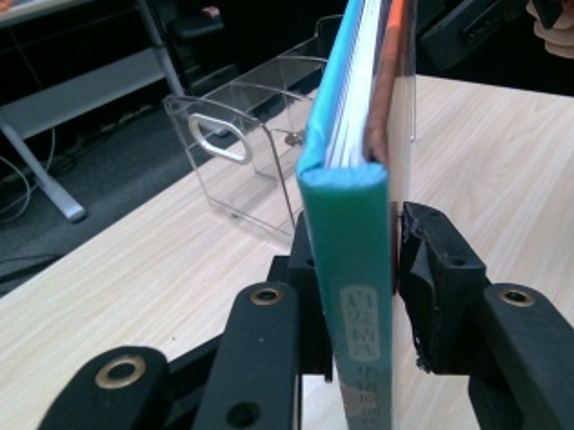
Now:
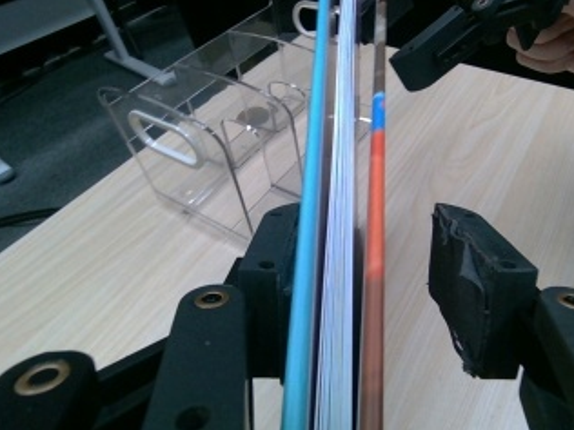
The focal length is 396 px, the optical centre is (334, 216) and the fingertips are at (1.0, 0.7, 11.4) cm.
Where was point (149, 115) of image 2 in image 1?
[207, 116]
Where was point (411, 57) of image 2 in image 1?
[438, 35]
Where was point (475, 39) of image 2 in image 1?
[496, 14]
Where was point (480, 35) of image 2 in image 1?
[501, 11]
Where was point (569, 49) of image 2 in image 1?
out of view
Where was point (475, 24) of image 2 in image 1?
[495, 1]
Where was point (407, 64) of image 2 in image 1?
[435, 43]
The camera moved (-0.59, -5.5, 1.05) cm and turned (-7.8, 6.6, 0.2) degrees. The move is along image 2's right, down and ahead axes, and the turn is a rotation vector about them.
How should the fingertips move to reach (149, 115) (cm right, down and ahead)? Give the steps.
Match in image 1: (207, 116)
Lens distortion: small
Without the rotation = (207, 116) rotated by (7.8, -6.6, -0.2) degrees = (147, 50)
Shift in y = 50 - 115 = -65 px
Pixels from centre = 50 - 216 = -166 px
Depth = (focal length * move down - pixels from centre * move ahead) / shift = (396 * (-5.5) - (-166) * 1.05) / (-65) = (-2178 - (-174.3)) / (-65) = -2003.7 / (-65) = 30.8 cm
Right of the camera = (x - centre x) * depth / focal length = (149 - 334) * 30.8 / 396 = -14.4 cm
Down from the camera = (y - centre y) * depth / focal length = (115 - 216) * 30.8 / 396 = -7.9 cm
Offset = (right, down, depth) - fingertips = (-14.4, -7.9, 30.8) - (1.0, 0.7, 11.4) = (-15.4, -8.6, 19.4) cm
Would the fingertips close on that exact spot? no
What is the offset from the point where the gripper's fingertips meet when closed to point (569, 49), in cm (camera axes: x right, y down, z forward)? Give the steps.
Match in image 1: out of view, so can't triangulate
Estimated depth ≈ 25.9 cm
Right of the camera ≈ 15.6 cm
Down from the camera ≈ -11.0 cm
Offset = (right, down, depth) - fingertips = (15.6, -11.0, 25.9) - (1.0, 0.7, 11.4) = (14.6, -11.7, 14.5) cm
Would the fingertips close on that exact spot? no
